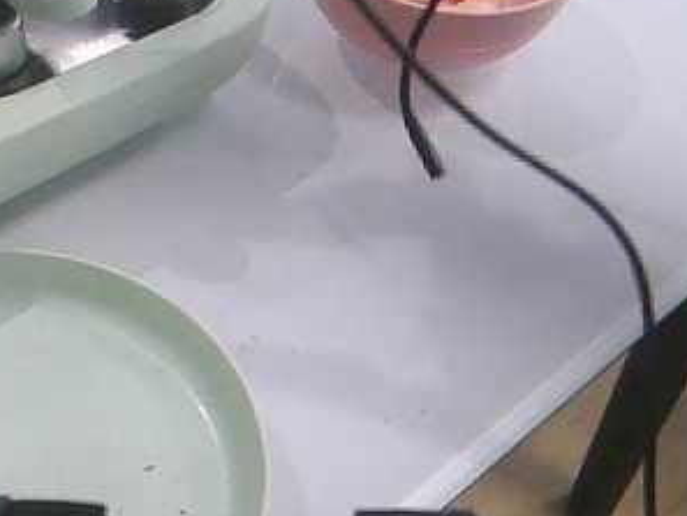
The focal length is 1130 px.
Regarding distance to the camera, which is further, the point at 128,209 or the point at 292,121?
the point at 292,121

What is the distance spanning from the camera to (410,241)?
1.579 ft

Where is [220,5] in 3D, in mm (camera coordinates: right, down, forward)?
(-51, -103, 469)

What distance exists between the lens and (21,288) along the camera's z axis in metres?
0.416

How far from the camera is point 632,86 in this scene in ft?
1.879

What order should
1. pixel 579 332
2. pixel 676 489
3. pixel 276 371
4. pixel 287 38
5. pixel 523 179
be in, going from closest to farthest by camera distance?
pixel 276 371 < pixel 579 332 < pixel 523 179 < pixel 287 38 < pixel 676 489

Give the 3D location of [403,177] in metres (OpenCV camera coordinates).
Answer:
(0.026, -0.035, 0.507)

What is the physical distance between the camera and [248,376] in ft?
1.380

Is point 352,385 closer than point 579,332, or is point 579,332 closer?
point 352,385

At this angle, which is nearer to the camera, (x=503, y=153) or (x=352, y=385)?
(x=352, y=385)

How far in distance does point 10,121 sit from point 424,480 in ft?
0.645

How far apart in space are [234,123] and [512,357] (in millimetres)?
165

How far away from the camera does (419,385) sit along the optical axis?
0.431 m

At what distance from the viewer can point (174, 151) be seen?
49.5 centimetres

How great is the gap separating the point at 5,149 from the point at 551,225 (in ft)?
0.766

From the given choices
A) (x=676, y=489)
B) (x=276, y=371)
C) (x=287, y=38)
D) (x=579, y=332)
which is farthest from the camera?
(x=676, y=489)

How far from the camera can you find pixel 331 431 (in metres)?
0.410

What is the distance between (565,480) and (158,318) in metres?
1.018

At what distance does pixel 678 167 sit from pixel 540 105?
0.069 m

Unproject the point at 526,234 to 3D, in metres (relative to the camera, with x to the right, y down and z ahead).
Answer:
(0.077, -0.009, 0.494)

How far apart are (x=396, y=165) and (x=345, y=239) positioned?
2.10 inches

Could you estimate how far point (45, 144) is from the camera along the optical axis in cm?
41.7

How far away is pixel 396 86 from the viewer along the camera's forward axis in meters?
0.549
